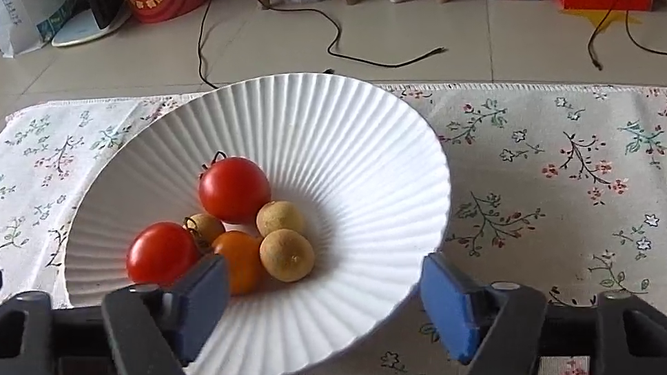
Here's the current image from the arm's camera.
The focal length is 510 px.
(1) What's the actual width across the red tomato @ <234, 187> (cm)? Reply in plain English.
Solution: It measures about 4 cm.
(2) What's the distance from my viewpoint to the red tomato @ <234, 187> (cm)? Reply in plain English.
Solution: I'd say 28 cm.
